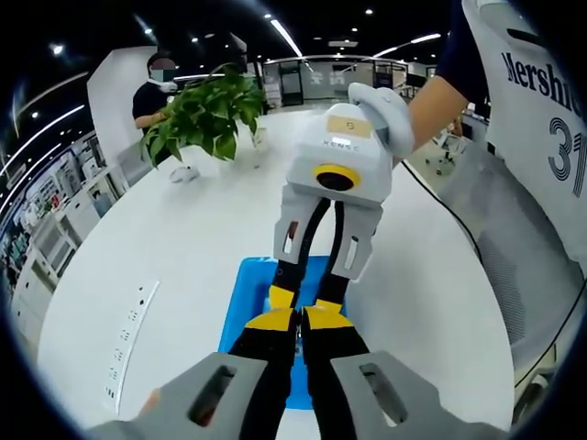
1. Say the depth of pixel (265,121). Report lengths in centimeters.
The camera is 125.6 cm from pixel (265,121).
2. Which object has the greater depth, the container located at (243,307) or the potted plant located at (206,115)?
Looks like the potted plant.
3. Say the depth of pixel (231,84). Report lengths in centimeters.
43.9 cm or so.
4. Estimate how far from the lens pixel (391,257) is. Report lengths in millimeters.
Roughly 271 mm from the viewpoint.
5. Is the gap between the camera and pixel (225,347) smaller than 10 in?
Yes
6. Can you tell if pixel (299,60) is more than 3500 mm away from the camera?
Yes
